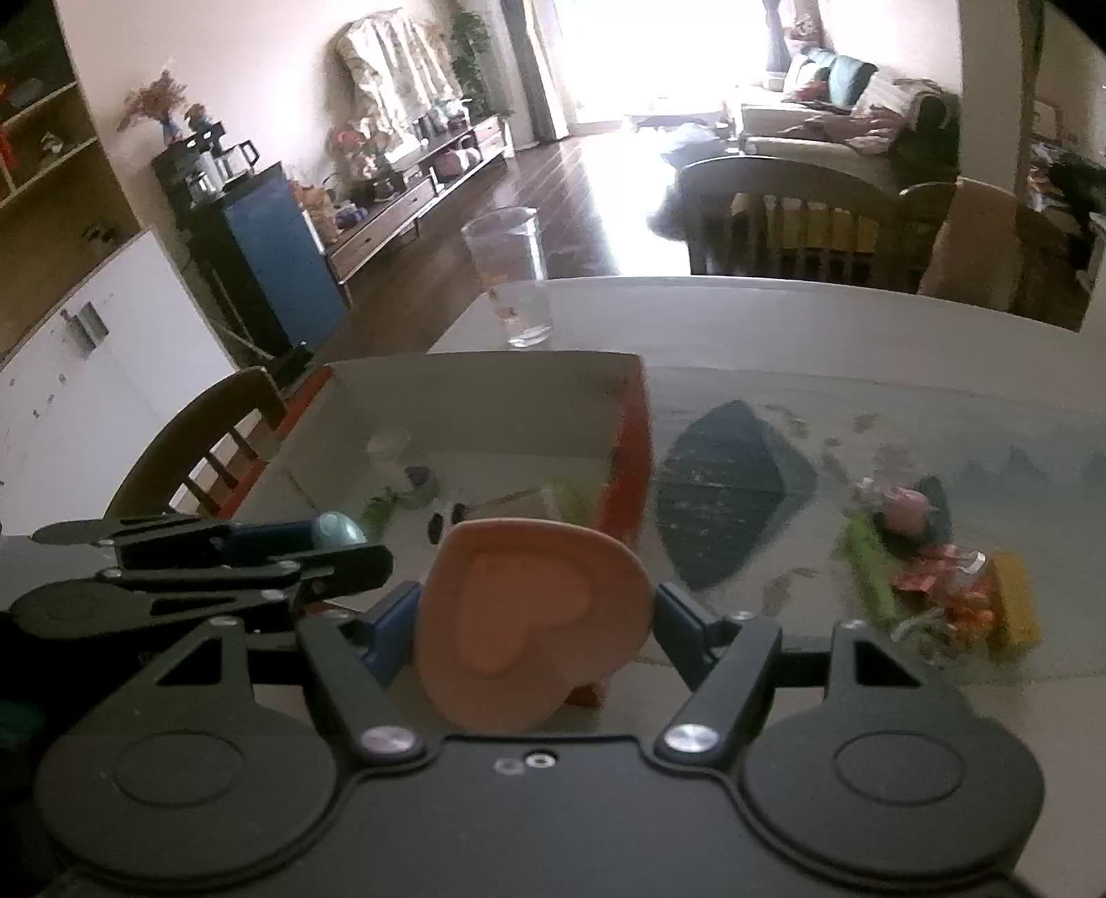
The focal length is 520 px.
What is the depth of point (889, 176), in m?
1.23
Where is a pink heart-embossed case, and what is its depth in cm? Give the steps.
Pixel: (533, 622)
Edges: (416, 618), (648, 635)
Size in the image = √((648 − 416)² + (635 − 618)²) = 233 px
Real size ≈ 5.9 cm
Distance from the camera = focal length × real size ÷ size in the image = 520 × 5.9 ÷ 233 = 13.2 cm
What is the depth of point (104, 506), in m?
1.31
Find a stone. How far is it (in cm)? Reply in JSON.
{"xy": [339, 532], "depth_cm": 20.5}
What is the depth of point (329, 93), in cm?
232.1
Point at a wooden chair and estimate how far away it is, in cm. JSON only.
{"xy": [208, 443], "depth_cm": 66.6}
